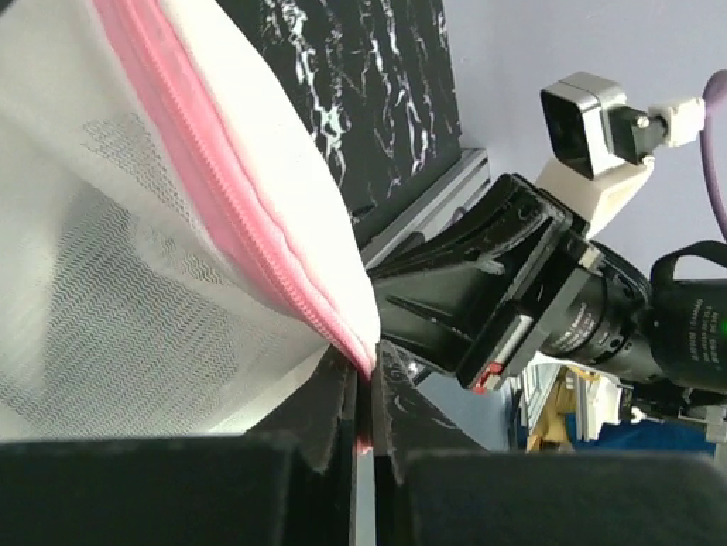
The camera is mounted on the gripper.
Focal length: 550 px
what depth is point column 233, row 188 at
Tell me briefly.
Around 10.1 cm.

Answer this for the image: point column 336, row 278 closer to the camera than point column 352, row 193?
yep

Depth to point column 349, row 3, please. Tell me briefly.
46.5 cm, roughly.

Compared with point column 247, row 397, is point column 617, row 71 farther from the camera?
yep

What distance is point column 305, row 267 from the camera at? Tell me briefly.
The camera is 10.7 cm from point column 305, row 267.

